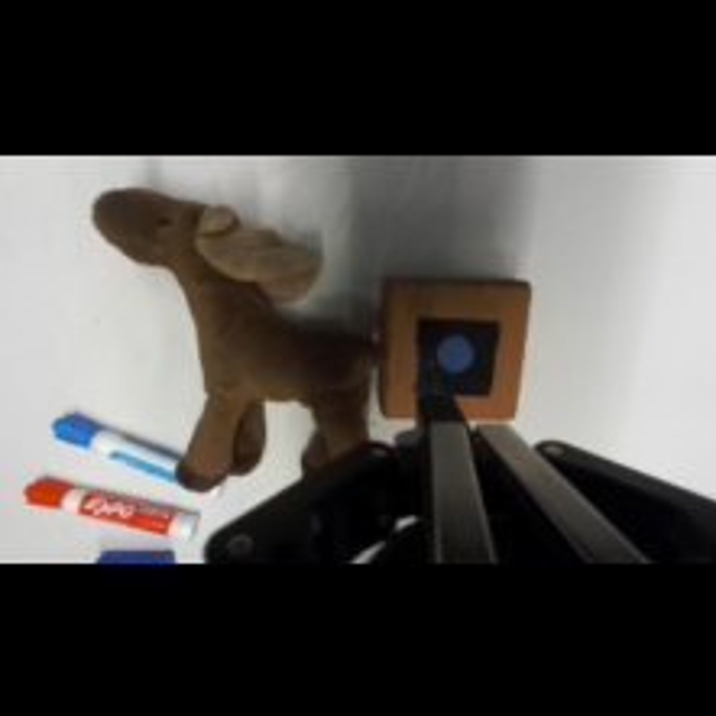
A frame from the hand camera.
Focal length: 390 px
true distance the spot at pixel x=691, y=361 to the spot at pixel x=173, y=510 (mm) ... 401
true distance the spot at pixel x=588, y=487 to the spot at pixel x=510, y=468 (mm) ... 23
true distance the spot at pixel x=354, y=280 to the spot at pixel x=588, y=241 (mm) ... 158
